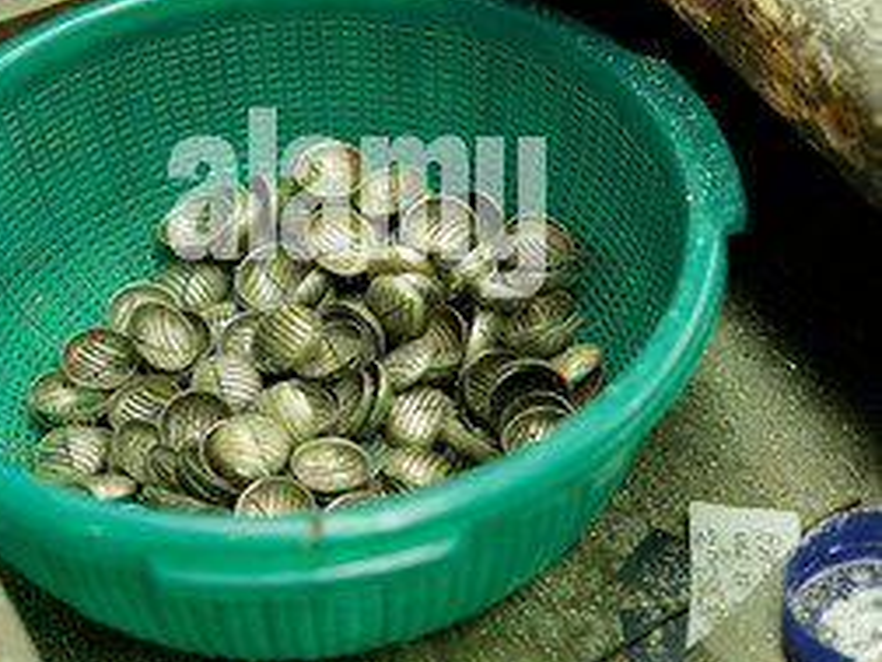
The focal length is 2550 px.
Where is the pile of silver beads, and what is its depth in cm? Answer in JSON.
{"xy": [316, 348], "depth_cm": 81.3}
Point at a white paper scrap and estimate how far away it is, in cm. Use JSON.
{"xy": [726, 586], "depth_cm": 75.9}
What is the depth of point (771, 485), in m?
0.790
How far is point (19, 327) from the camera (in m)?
0.838
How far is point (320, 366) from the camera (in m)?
0.811
